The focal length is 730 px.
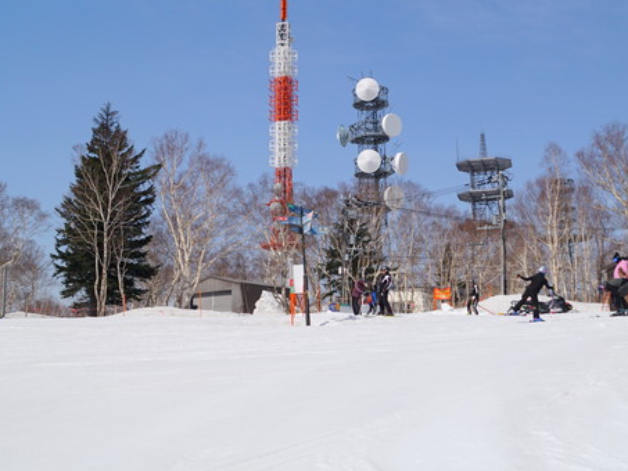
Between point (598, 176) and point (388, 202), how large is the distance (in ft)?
51.8

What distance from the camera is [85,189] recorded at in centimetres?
4045

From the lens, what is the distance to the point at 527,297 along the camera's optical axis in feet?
65.3

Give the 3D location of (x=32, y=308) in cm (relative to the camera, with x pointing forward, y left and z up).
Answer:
(7181, 2678, -691)

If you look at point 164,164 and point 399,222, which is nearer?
point 164,164

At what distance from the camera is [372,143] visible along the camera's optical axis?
7089 cm

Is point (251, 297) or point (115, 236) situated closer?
point (115, 236)

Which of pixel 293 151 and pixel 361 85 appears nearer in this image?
pixel 293 151

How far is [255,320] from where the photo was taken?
79.8ft

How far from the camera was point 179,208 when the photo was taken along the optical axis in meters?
43.1

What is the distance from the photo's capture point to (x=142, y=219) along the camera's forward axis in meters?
42.5

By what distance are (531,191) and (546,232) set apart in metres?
4.88

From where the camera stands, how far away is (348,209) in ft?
158

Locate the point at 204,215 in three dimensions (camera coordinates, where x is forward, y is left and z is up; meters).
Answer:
(43.64, 6.44, 1.20)

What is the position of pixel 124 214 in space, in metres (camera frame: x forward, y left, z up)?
(40.95, 10.42, 1.20)

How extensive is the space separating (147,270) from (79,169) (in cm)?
672

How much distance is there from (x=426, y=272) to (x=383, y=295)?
1190 inches

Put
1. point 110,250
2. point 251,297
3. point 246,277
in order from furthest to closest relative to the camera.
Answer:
point 246,277
point 251,297
point 110,250

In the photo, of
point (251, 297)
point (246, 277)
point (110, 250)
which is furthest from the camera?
point (246, 277)

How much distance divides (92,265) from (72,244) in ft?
5.01

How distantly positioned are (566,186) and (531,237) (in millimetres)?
5151

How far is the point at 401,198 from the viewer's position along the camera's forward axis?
2165 inches

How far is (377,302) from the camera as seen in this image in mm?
27617
